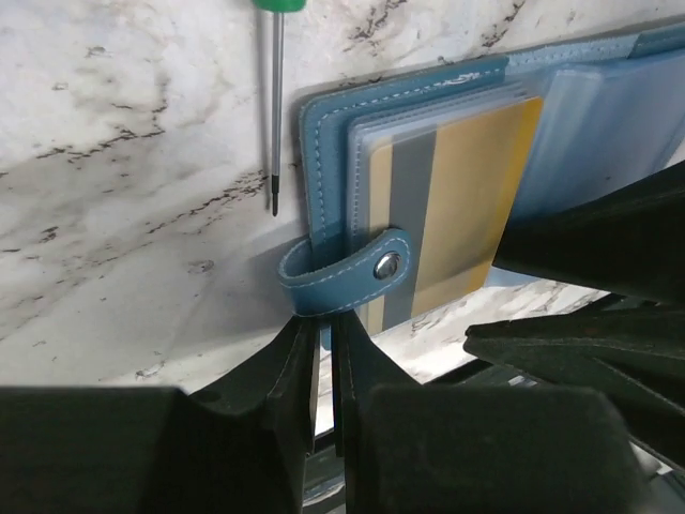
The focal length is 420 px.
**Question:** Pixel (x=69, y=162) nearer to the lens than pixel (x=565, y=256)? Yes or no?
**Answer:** yes

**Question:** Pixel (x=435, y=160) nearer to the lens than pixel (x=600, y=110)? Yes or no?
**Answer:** yes

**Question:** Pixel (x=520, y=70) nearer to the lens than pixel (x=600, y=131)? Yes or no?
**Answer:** yes

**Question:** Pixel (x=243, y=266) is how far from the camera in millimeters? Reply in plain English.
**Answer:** Depth: 122 mm.

